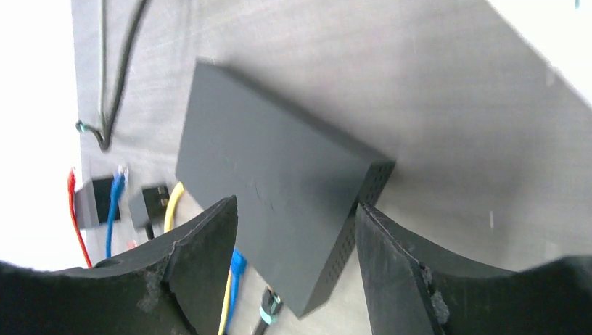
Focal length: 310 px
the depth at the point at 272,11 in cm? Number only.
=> 20.6
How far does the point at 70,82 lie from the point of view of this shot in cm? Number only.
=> 60.5
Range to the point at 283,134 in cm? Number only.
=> 17.1
